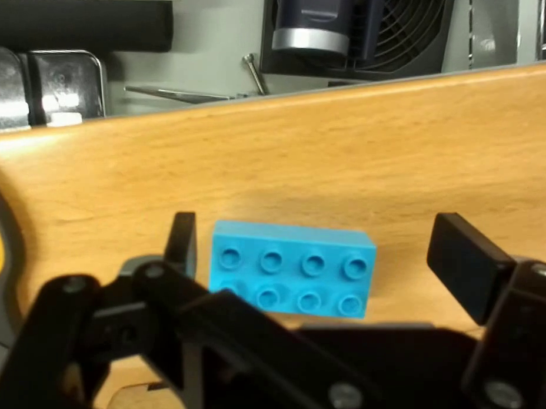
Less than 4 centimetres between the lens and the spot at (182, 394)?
nope

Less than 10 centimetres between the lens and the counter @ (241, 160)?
nope

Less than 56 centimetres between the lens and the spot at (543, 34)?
yep

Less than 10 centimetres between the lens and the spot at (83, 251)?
nope

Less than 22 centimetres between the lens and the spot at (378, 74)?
nope

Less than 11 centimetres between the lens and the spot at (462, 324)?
nope

